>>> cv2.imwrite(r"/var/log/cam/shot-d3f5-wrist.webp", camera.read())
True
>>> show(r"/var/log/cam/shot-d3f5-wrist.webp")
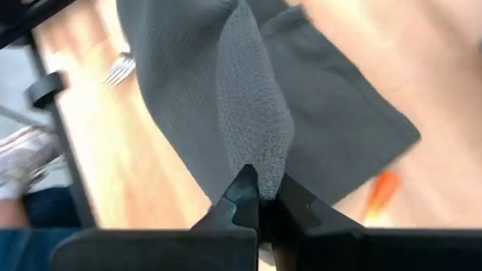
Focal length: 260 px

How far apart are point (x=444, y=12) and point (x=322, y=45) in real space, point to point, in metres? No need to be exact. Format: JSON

{"answer_m": 0.11}

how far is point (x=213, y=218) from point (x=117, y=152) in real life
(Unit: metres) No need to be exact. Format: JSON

{"answer_m": 0.27}

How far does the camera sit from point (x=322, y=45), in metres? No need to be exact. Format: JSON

{"answer_m": 0.26}

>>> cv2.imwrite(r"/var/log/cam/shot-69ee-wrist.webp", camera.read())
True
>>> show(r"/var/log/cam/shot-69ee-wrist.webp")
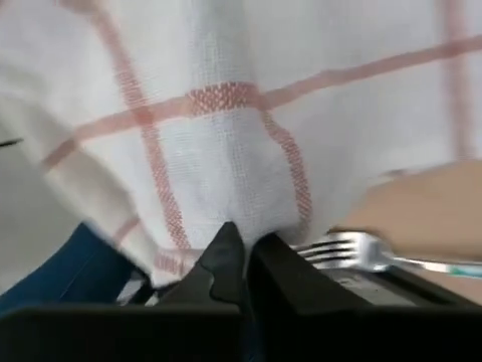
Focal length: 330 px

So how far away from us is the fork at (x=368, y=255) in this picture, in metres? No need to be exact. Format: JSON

{"answer_m": 0.21}

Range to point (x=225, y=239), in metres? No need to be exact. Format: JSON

{"answer_m": 0.09}

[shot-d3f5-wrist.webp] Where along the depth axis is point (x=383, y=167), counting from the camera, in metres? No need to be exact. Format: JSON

{"answer_m": 0.24}

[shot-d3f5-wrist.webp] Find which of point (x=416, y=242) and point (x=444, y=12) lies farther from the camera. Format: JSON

{"answer": "point (x=444, y=12)"}

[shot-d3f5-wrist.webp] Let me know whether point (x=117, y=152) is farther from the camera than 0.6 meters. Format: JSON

{"answer": false}

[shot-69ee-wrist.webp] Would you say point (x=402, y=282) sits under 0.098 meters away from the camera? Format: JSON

{"answer": false}

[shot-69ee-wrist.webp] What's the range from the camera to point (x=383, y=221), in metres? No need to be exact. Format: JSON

{"answer_m": 0.20}

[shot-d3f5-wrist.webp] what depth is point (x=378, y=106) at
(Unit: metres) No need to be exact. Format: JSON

{"answer_m": 0.24}

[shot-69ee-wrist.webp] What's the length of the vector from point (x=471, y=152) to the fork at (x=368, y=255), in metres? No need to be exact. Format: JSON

{"answer_m": 0.08}

